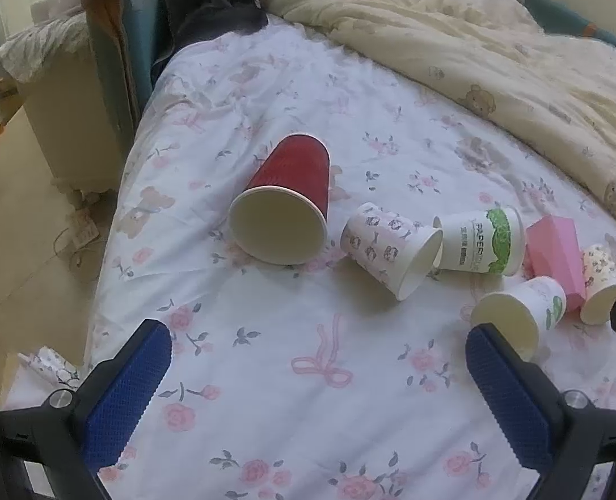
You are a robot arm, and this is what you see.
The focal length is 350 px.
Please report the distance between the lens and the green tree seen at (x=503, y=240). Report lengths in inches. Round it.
Roughly 11 in from the viewpoint.
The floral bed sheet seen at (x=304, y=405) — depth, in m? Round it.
Around 0.24 m.
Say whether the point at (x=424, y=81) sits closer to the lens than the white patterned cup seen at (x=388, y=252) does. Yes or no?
no
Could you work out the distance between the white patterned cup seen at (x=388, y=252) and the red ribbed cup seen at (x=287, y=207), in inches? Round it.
roughly 3 in
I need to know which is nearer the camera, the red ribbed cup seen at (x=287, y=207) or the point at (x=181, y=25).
It looks like the red ribbed cup seen at (x=287, y=207) is nearer.
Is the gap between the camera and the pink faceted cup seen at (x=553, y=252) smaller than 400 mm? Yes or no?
yes
